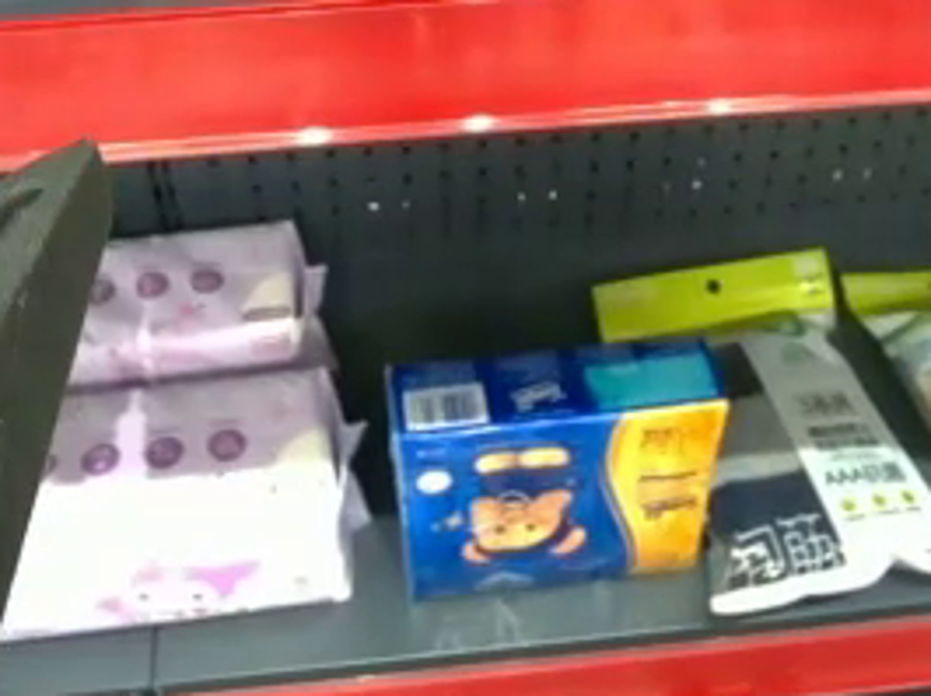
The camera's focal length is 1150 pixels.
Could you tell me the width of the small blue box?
159 mm
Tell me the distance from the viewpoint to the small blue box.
565 mm
